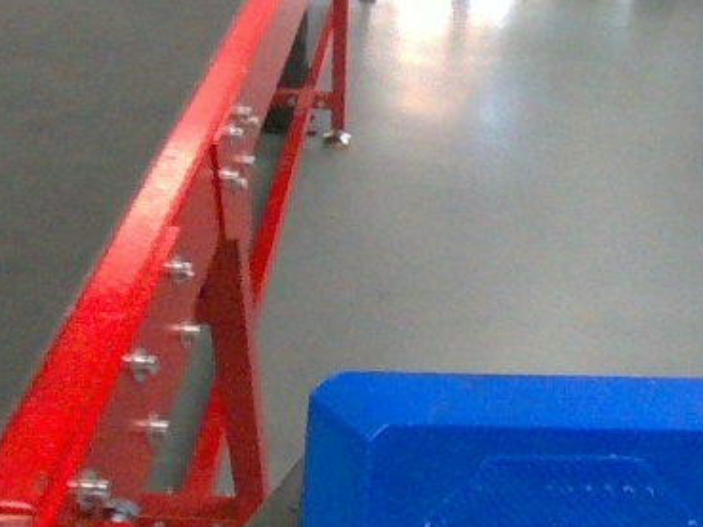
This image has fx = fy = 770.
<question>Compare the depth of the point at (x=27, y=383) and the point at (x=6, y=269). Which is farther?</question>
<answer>the point at (x=6, y=269)</answer>
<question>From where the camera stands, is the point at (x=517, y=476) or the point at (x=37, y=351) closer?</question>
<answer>the point at (x=517, y=476)</answer>
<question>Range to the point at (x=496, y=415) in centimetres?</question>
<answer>roughly 6.5 cm</answer>
